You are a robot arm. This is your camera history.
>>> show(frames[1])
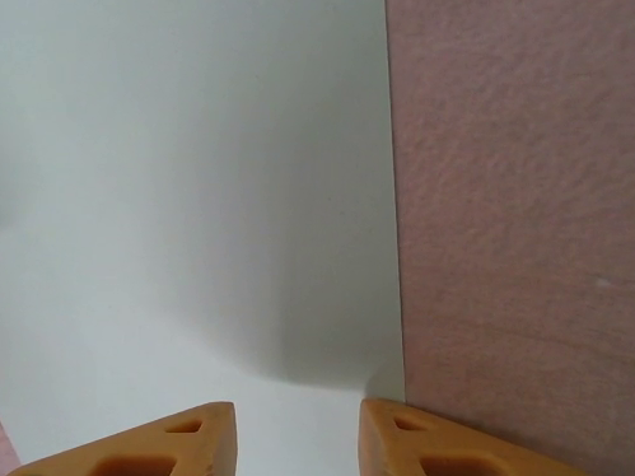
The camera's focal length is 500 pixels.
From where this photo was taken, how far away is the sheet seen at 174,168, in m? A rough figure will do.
Somewhere near 0.09 meters.

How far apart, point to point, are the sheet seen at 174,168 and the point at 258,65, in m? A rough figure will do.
Straight line: 0.03 meters.

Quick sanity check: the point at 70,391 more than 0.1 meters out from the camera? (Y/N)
Y.

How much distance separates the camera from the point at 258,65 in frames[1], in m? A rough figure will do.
0.07 meters, roughly.

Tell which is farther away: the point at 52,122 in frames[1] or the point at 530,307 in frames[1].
The point at 52,122 in frames[1] is the farther one.

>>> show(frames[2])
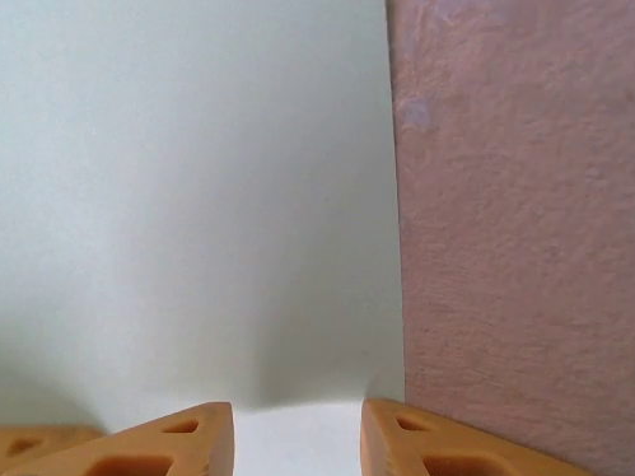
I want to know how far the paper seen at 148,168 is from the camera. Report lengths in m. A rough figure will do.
It's 0.09 meters away.

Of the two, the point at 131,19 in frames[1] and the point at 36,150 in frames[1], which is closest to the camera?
The point at 131,19 in frames[1] is in front.

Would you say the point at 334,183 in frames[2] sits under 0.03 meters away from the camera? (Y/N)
N.

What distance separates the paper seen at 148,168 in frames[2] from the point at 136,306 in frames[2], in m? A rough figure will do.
Close to 0.03 meters.

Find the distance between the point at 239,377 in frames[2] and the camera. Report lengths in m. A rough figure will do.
It's roughly 0.10 meters from the lens.

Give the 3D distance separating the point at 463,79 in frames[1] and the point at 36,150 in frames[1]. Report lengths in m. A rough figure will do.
roughly 0.10 meters

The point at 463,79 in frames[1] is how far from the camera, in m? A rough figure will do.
The point at 463,79 in frames[1] sits about 0.06 meters away.

